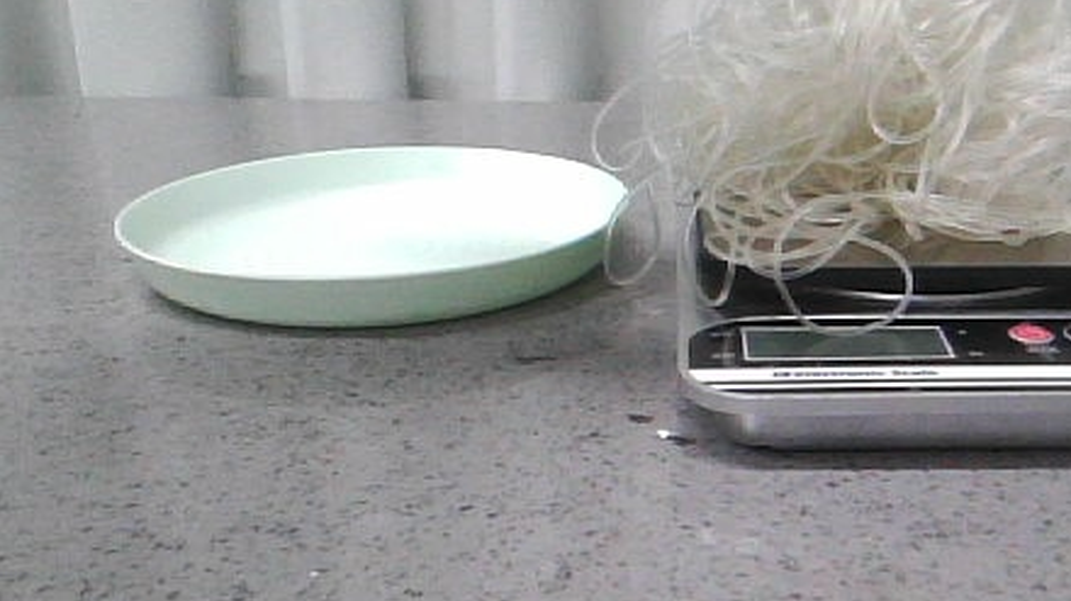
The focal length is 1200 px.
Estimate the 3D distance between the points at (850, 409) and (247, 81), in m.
0.682
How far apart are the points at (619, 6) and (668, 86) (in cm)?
8.2
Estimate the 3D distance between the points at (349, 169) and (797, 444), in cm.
30.9
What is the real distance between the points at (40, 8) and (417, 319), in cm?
62.6
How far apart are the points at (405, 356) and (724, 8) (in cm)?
44.8
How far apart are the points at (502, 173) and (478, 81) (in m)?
0.321
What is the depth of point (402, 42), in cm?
77.8
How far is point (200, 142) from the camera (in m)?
0.793
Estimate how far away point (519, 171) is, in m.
0.523
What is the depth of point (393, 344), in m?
0.378
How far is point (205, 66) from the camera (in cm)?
77.8
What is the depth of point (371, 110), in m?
0.769
